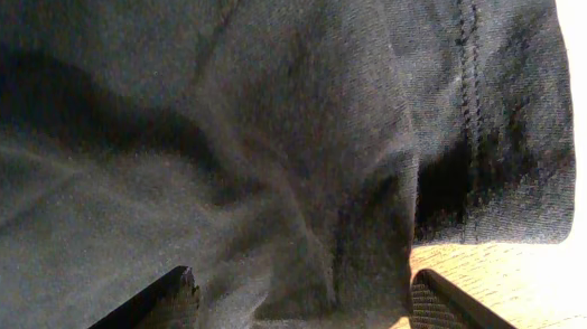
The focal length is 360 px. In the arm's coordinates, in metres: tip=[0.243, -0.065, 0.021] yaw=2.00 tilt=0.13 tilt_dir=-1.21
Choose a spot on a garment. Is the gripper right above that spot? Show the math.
Garment: pixel (234, 114)
Where the gripper would land: (311, 234)
Offset right in the picture ≈ -0.025 m
Offset up in the picture ≈ 0.038 m
Picture right, in the arm's axes = (cos(yaw), sin(yaw)) = (cos(2.00), sin(2.00)) = (-0.416, 0.909)
Picture up, in the arm's axes = (-sin(yaw), cos(yaw)) = (-0.909, -0.416)
Move = offset right * picture right + offset up * picture up = -0.025 * (-0.416, 0.909) + 0.038 * (-0.909, -0.416) = (-0.024, -0.039) m
New position = tip + move = (0.243, -0.065) + (-0.024, -0.039) = (0.219, -0.104) m
Distance to move = sqrt((-0.024)^2 + (-0.039)^2) = 0.046 m
Lined up (within 0.02 m)? 0.046 >= 0.02, so no
